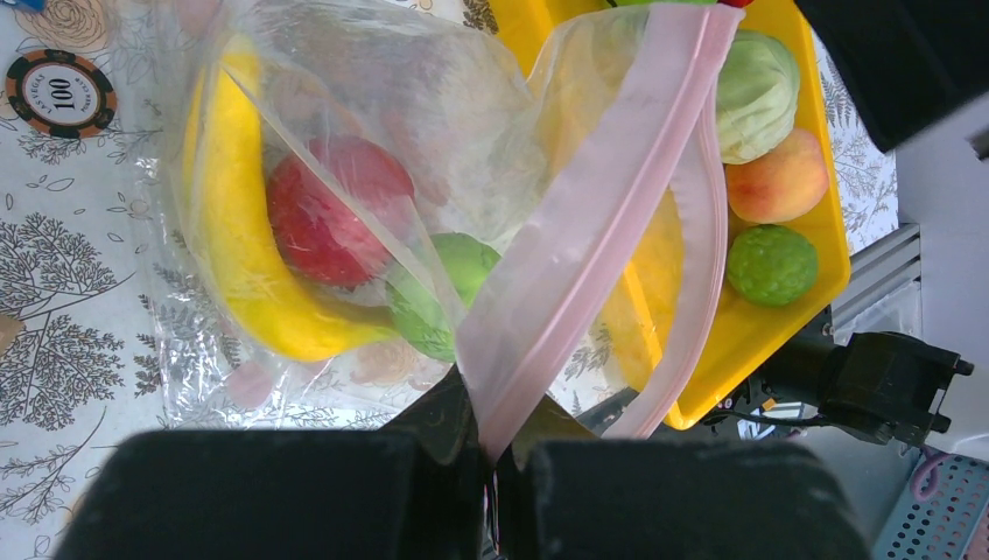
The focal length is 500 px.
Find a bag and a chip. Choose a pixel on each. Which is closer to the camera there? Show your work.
Bag: pixel (416, 195), depth ≈ 28.6 cm
Chip: pixel (60, 90), depth ≈ 23.5 cm
Compare the depths: 23.5 < 28.6
Answer: chip
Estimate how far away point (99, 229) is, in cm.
24.9
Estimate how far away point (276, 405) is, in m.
0.298
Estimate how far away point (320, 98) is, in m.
0.261
